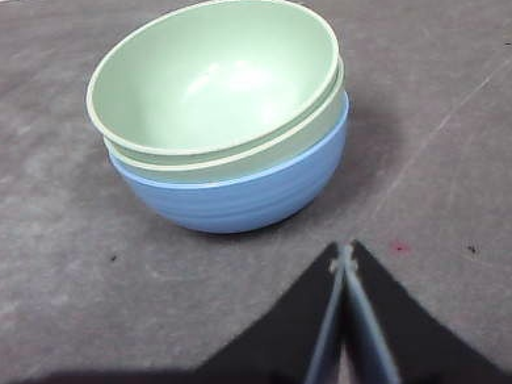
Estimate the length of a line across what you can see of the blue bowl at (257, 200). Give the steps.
Physical span ≈ 10.5 cm
Opposite edges: (143, 201), (340, 154)
Span in pixels = sqrt((340 - 143)^2 + (201 - 154)^2) = 203 px
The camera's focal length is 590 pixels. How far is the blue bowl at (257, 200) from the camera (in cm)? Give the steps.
Depth = focal length * physical span / span in pixels = 590 * 10.5 / 203 = 30.5 cm
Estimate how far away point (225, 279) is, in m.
0.31
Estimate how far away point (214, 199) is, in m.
0.29
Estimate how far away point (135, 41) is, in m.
0.35
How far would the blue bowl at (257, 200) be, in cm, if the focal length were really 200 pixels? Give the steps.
Depth = focal length * physical span / span in pixels = 200 * 10.5 / 203 = 10.3 cm
